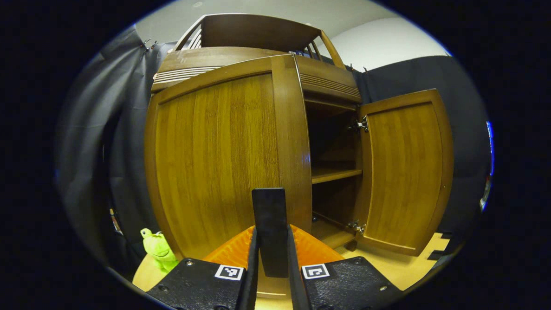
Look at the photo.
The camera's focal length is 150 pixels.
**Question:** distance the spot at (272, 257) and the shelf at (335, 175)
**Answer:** 11.8 in

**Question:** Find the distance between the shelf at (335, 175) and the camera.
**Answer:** 14.0 in

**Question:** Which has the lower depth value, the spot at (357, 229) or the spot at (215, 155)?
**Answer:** The spot at (215, 155)

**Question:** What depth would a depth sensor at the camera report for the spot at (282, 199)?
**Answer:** 4.4 in

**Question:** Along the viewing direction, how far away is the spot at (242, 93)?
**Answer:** 6.1 in

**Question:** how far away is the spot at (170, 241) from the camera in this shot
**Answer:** 6.7 in

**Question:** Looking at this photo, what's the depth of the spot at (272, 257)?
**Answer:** 4.1 in

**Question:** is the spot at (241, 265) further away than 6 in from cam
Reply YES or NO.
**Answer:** NO

